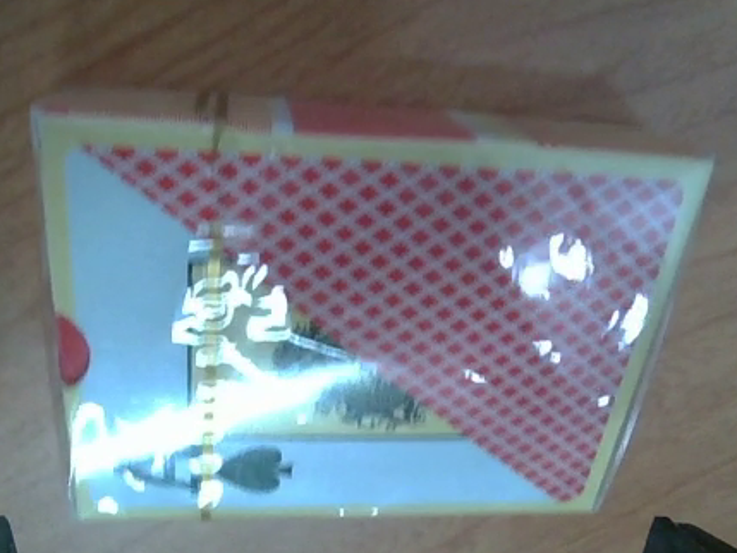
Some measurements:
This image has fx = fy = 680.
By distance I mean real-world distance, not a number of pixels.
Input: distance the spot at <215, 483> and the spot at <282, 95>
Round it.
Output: About 0.06 m.
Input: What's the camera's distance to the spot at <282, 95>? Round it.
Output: About 0.10 m.
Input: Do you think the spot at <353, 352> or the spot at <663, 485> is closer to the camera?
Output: The spot at <353, 352>.
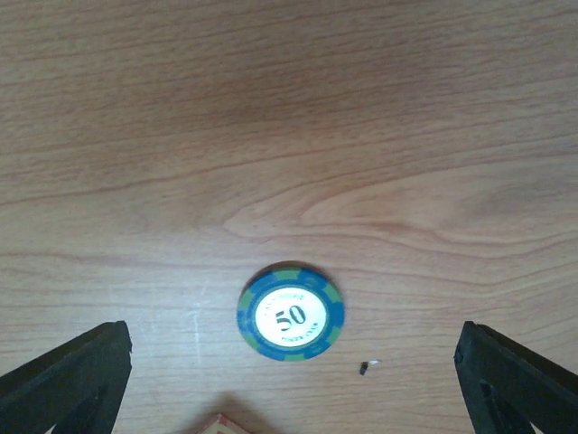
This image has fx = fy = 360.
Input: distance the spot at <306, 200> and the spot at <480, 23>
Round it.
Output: About 0.07 m.
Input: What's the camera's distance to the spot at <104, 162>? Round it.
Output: About 0.11 m.
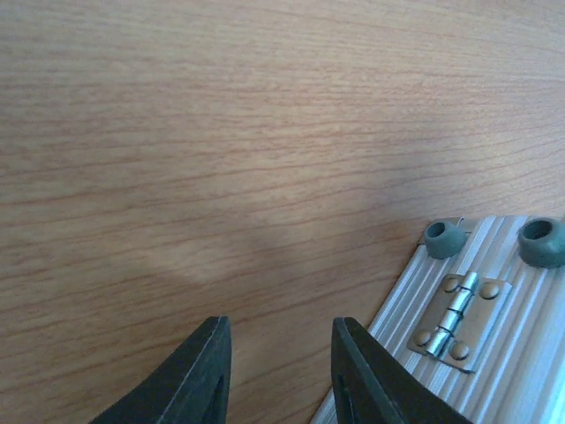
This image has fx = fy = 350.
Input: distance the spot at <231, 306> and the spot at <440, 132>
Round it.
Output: About 0.12 m.
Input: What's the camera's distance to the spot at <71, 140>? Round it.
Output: About 0.08 m.
